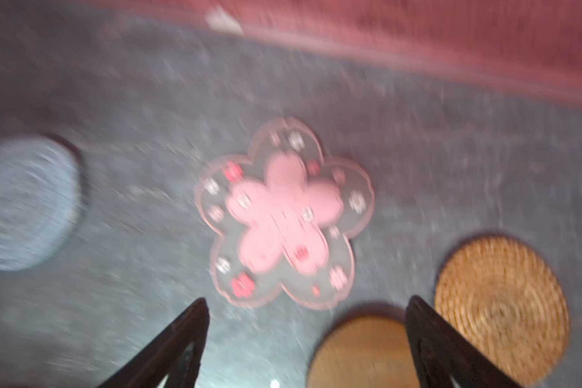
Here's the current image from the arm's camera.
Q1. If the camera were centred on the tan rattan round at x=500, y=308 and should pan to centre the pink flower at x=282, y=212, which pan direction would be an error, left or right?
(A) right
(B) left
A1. A

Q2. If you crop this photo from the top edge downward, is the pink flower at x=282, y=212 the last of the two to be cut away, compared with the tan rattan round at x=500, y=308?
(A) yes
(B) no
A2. B

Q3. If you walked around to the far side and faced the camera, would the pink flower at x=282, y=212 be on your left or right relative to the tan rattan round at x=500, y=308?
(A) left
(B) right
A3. B

